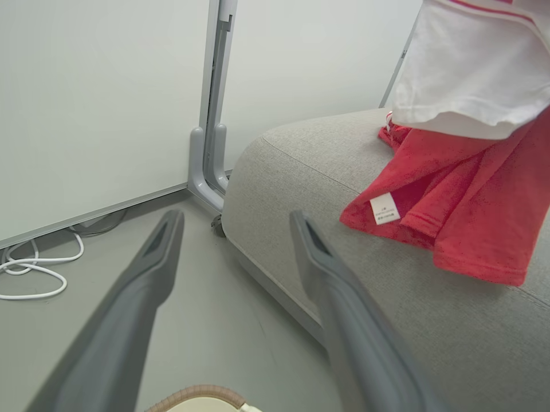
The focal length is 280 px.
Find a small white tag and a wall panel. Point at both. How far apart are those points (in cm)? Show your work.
Small white tag: pixel (385, 208), depth ≈ 32.4 cm
Wall panel: pixel (24, 115), depth ≈ 45.4 cm
Offset across the image ≈ 55.2 cm
Depth offset = 45.4 - 32.4 = 13.0 cm
Straight-line distance = √(offset across the image² + depth offset²) = √(55.2² + 13.0²) = 56.7 cm
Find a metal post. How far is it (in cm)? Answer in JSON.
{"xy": [212, 143], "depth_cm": 78.6}
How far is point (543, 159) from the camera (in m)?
0.242
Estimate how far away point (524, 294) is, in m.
0.265
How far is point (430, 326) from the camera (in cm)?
31.0
